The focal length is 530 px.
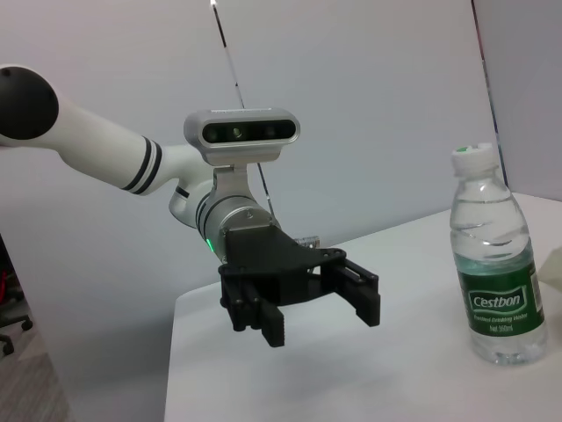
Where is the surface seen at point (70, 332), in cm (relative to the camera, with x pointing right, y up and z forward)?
(-33.3, -18.5, 82.5)

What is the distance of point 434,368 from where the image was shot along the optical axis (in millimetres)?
456

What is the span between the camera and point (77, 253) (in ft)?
2.650

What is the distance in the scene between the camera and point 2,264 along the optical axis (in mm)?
3039

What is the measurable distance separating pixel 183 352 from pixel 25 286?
33.0 cm

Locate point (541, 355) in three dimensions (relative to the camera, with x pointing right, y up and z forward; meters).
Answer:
(0.203, -0.114, 0.429)

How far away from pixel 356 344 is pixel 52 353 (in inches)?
20.71

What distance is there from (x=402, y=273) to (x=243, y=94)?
0.364 m

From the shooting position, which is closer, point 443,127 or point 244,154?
point 244,154

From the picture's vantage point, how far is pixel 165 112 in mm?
805

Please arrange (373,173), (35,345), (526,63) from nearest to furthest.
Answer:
(526,63), (373,173), (35,345)

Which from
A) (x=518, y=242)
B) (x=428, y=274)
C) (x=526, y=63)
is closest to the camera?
(x=518, y=242)

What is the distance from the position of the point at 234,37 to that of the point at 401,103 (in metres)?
0.284

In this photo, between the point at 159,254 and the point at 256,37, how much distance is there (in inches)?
14.33

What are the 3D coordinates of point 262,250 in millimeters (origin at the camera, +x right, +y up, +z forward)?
(-19, -28, 399)

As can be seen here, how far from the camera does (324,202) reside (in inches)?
34.55

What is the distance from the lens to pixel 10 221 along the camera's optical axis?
78.3 centimetres

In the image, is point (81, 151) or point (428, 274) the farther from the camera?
point (428, 274)

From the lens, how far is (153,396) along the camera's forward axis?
86.6cm

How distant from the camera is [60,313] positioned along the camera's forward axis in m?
0.818

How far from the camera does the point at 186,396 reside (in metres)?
0.521

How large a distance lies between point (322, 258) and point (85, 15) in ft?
1.896

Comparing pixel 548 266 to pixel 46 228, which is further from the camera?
pixel 46 228
